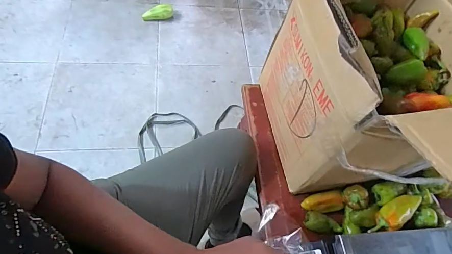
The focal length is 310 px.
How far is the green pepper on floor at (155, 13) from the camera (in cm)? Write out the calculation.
Edges: (141, 15), (173, 13)
Actual size ≈ 14.8 cm
Apparent size = √((173 - 141)² + (15 - 13)²) = 32 px
Distance = focal length · actual size / apparent size = 310 · 14.8 / 32 = 143.4 cm
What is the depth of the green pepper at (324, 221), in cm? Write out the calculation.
Edges: (304, 220), (342, 230)
Actual size ≈ 7.7 cm
Apparent size = √((342 - 304)² + (230 - 220)²) = 39 px
Distance = focal length · actual size / apparent size = 310 · 7.7 / 39 = 61.2 cm
